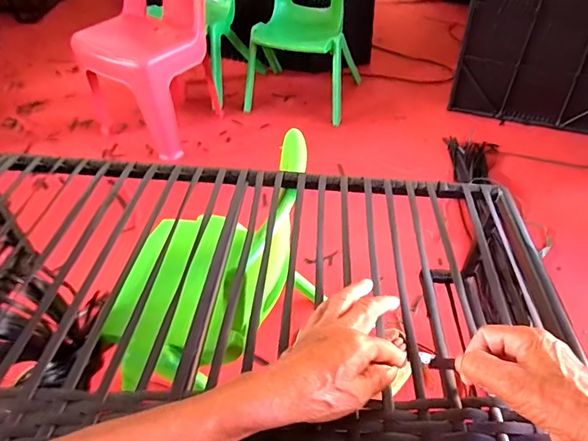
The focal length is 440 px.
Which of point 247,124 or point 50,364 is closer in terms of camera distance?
point 50,364

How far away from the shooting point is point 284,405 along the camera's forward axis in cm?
28.0

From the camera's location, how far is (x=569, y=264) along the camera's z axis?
1093mm

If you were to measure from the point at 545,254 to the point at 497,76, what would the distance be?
2.346 ft

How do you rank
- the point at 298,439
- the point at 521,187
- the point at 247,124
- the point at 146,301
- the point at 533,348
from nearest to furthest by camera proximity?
the point at 533,348 → the point at 298,439 → the point at 146,301 → the point at 521,187 → the point at 247,124

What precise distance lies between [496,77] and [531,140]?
0.848 ft

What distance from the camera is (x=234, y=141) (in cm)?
156.1

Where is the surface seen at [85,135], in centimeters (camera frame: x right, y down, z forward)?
(-69.9, -28.8, 160.2)

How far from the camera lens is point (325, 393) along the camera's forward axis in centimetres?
28.7

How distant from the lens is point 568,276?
1.062m

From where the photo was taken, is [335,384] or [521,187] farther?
[521,187]

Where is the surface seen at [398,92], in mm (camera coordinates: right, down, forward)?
(433, -524, 1758)

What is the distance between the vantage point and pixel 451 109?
5.302 feet

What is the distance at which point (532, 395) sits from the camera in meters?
0.249

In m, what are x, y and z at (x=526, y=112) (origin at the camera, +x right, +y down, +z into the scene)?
(0.867, -0.405, 1.537)

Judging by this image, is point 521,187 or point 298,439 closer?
point 298,439

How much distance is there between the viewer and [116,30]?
1.461 meters

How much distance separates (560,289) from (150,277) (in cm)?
95.4

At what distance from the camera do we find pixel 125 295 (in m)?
0.768

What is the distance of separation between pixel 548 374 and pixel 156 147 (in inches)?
55.74

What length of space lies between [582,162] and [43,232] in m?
1.564

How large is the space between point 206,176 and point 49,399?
0.294 metres

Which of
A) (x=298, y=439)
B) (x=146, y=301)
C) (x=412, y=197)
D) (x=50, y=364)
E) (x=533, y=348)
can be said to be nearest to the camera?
(x=533, y=348)
